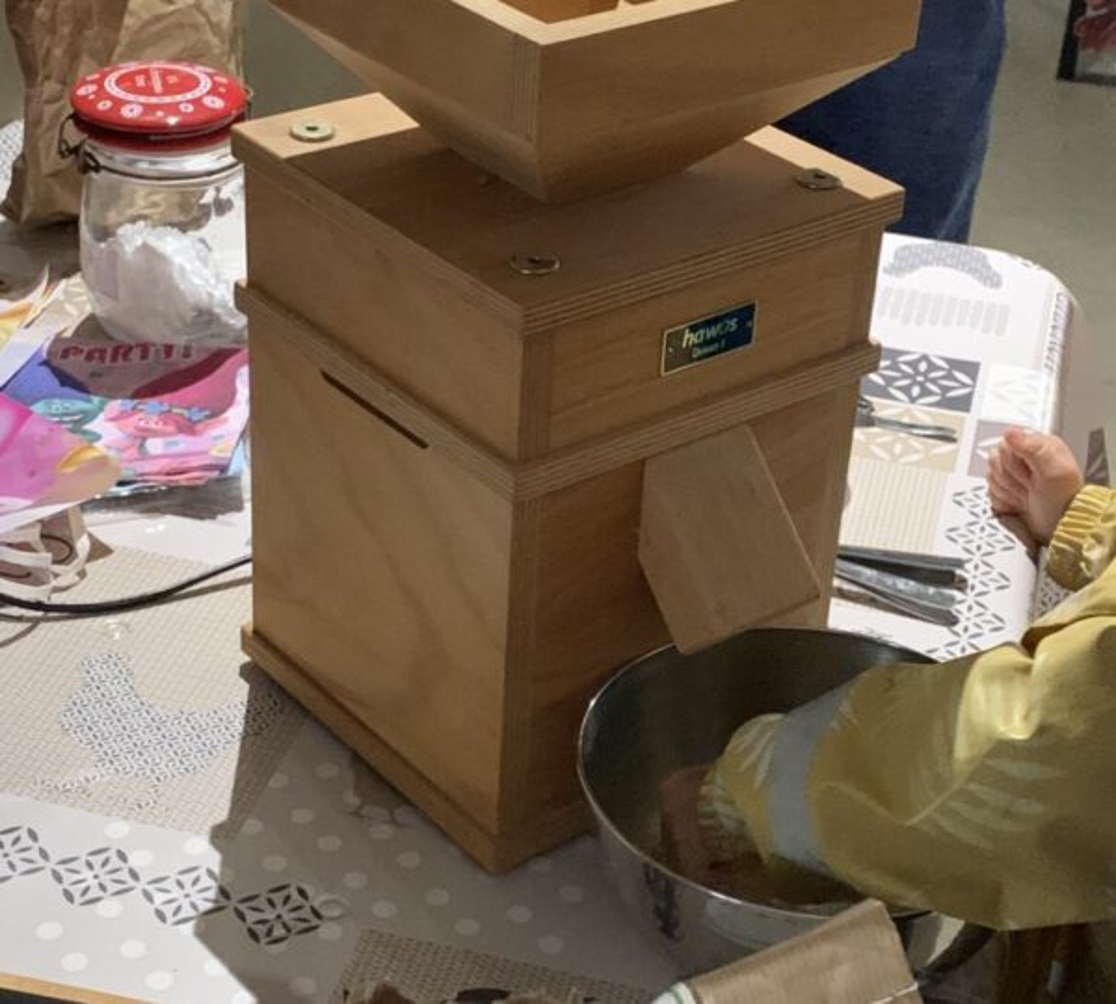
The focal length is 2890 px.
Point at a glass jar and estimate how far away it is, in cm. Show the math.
Position in the image: (162, 201)
Endpoints: (147, 64), (173, 339)
Size in pixels = sqrt((173 - 147)^2 + (339 - 64)^2) = 276 px
True size ≈ 15.8 cm
Distance = focal length * true size / size in pixels = 2890 * 15.8 / 276 = 165.4 cm
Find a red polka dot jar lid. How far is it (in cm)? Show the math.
Position in the image: (159, 105)
Endpoints: (71, 105), (246, 105)
Size in pixels = 246 - 71 = 175 px
True size ≈ 9.8 cm
Distance = focal length * true size / size in pixels = 2890 * 9.8 / 175 = 161.8 cm
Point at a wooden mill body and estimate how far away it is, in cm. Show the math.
Position in the image: (536, 437)
Endpoints: (341, 733), (765, 131)
Size in pixels = sqrt((765 - 341)^2 + (733 - 131)^2) = 736 px
True size ≈ 33.2 cm
Distance = focal length * true size / size in pixels = 2890 * 33.2 / 736 = 130.4 cm
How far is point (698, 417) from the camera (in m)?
1.29
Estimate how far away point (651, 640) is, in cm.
134.0
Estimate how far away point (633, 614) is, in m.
1.32
